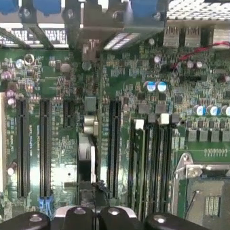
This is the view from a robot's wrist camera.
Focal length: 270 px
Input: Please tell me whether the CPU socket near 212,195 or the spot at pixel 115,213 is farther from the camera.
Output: the CPU socket near 212,195
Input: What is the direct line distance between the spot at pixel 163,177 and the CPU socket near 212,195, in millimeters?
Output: about 50 mm
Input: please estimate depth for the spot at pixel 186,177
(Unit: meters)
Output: about 0.256 m
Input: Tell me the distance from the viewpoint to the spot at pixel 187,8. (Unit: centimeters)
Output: about 17.1 cm
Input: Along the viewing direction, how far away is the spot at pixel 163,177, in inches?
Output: about 10.0 in
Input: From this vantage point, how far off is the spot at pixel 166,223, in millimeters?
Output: about 102 mm
